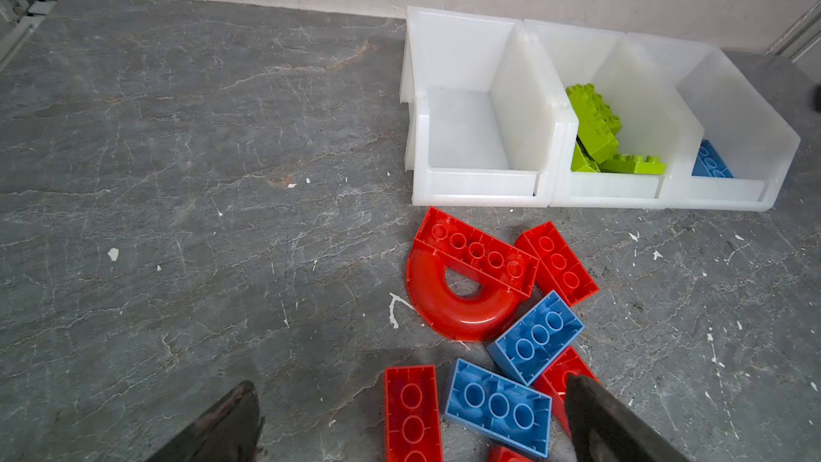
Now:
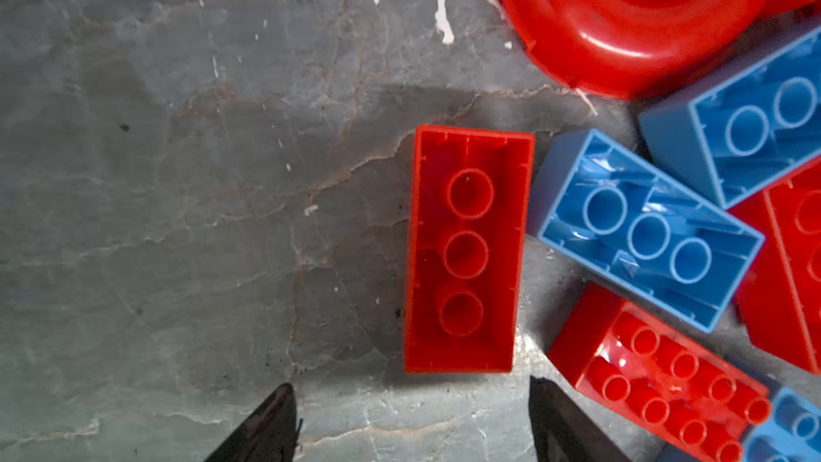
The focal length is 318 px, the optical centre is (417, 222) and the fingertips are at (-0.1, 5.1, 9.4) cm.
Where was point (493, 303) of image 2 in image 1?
[430, 456]
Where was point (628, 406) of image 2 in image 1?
out of view
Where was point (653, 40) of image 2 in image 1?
[481, 316]
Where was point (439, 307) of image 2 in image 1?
out of view
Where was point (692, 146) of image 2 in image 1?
[505, 359]
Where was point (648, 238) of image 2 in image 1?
[499, 406]
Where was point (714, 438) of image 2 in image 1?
out of view
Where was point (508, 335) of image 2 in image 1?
out of view
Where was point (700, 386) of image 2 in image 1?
out of view
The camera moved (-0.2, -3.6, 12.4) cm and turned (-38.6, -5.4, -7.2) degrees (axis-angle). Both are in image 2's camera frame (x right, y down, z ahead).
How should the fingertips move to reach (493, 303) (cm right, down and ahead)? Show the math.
Match in image 1: (430, 456)
Lens distortion: small, but non-square pixels can throw off triangulation
Depth by eye ≈ 9.2 cm
Right of the camera = (x - centre x) × depth / focal length = (493 - 417) × 9.2 / 318 = 2.2 cm
Down from the camera = (y - centre y) × depth / focal length = (303 - 222) × 9.2 / 318 = 2.3 cm
Offset = (right, down, depth) - fingertips = (2.2, 2.3, 9.2) - (-0.1, 5.1, 9.4) = (2.3, -2.8, -0.2) cm
Between the fingers? no
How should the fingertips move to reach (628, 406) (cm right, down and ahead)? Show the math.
Match in image 1: out of view, so can't triangulate
Depth by eye ≈ 10.1 cm
Right of the camera ≈ 6.7 cm
Down from the camera ≈ 5.5 cm
Offset = (right, down, depth) - fingertips = (6.7, 5.5, 10.1) - (-0.1, 5.1, 9.4) = (6.8, 0.4, 0.7) cm
Between the fingers? no
